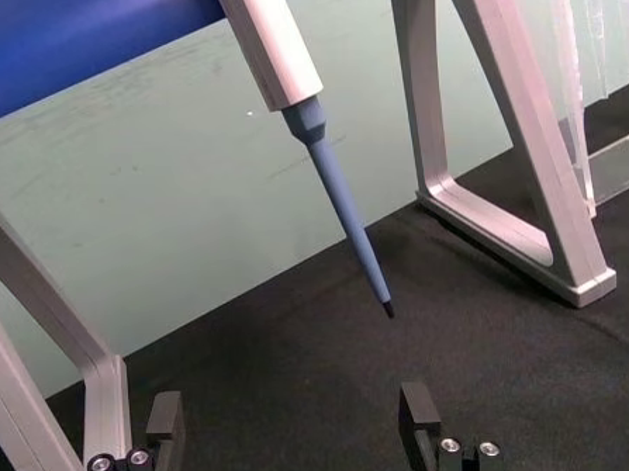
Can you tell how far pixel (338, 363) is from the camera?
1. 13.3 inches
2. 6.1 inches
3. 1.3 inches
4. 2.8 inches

1

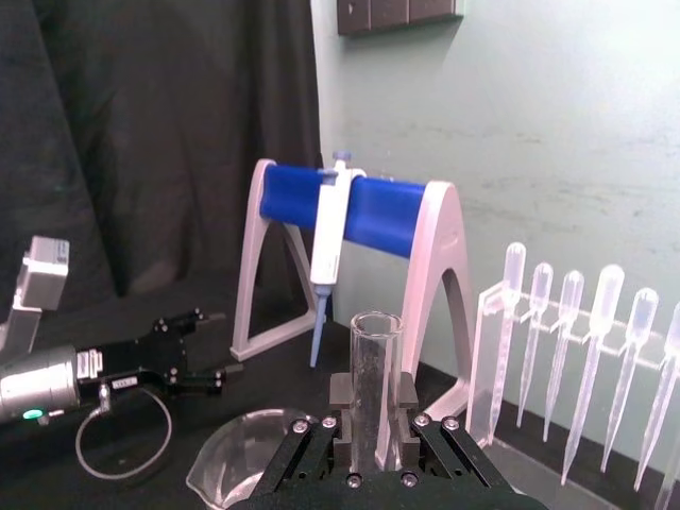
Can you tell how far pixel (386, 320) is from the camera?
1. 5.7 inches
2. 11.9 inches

1

